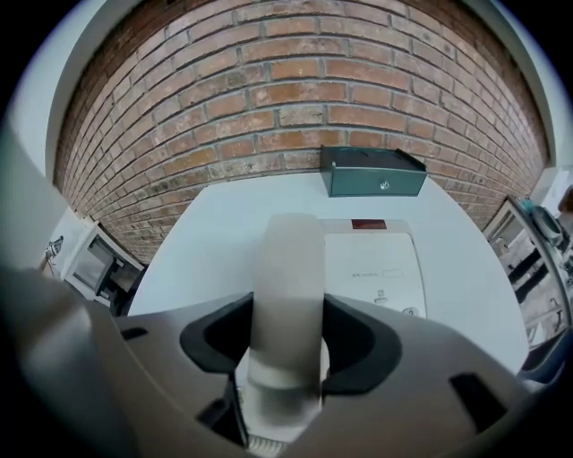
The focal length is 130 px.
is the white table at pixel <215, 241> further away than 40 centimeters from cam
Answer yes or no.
no
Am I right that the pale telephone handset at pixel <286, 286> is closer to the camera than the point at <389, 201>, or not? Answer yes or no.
yes
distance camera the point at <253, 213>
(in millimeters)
287 millimeters
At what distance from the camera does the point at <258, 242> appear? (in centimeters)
22.9 centimeters
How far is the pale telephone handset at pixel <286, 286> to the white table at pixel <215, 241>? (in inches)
7.9 inches
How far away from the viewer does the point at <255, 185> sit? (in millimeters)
376 millimeters
